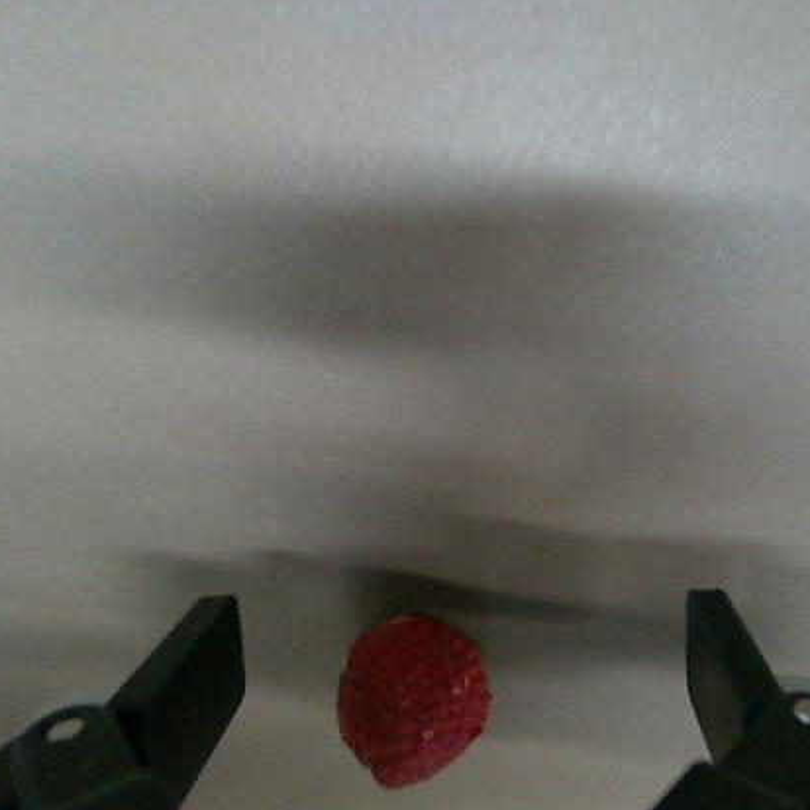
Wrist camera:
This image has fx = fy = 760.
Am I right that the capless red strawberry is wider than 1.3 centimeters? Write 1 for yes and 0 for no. 1
